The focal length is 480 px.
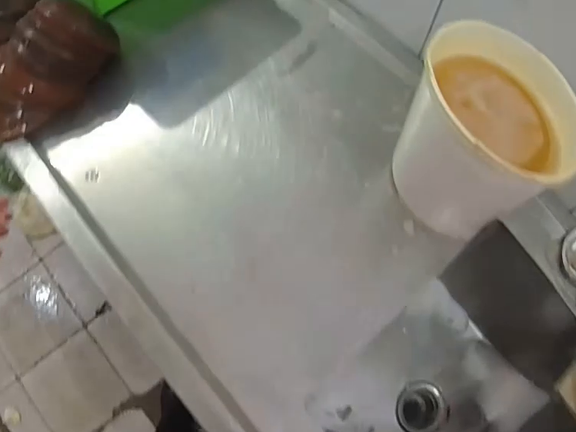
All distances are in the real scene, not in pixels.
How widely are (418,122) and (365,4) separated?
0.375 meters

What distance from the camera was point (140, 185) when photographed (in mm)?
714

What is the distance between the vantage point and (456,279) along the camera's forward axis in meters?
1.011

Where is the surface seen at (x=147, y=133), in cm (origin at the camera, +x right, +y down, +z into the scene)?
(-23.3, -14.2, 76.8)

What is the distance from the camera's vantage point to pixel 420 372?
3.132 ft

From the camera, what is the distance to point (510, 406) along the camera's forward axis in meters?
0.885

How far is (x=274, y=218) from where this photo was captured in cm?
72.1

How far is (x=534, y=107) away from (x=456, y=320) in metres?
0.546

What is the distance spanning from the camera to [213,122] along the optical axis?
2.558 feet

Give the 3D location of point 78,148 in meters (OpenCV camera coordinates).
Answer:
(-0.346, -0.120, 0.736)

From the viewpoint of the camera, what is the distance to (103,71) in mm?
778

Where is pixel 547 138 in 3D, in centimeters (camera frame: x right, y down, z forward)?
(37.5, -11.8, 60.0)

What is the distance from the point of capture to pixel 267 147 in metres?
0.768

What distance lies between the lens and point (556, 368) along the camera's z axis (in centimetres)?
81.7
